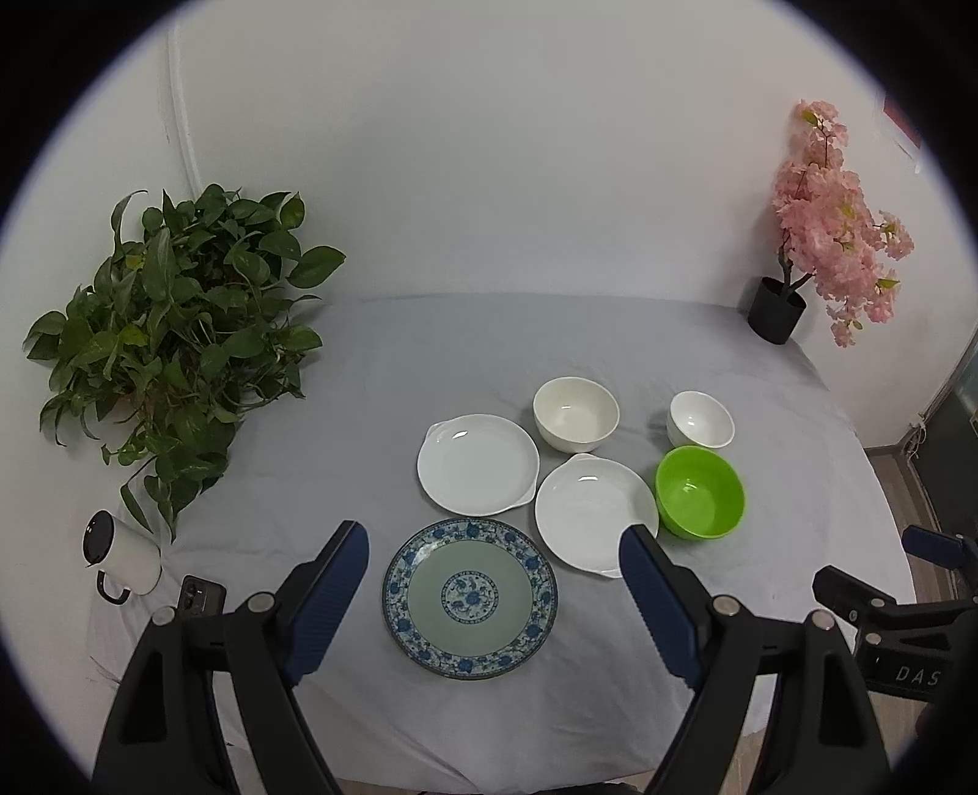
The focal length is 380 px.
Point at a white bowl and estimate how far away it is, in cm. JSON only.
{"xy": [575, 412], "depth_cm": 52.4}
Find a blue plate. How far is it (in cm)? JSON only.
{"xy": [470, 592], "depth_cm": 36.8}
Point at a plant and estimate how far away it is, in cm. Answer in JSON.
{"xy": [181, 329], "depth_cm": 37.5}
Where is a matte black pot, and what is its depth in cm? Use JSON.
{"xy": [772, 315], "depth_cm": 62.4}
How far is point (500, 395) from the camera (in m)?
0.54
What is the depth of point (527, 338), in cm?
63.2
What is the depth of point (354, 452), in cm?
48.1
